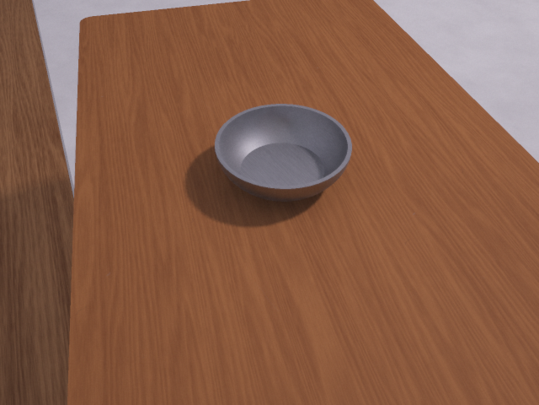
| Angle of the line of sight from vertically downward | 45° |
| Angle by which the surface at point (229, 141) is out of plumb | 26° |
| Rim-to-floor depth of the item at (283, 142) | 0.028 m |
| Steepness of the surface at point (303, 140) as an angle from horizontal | 44° |
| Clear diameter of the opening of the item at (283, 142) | 0.101 m |
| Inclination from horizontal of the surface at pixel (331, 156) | 49° |
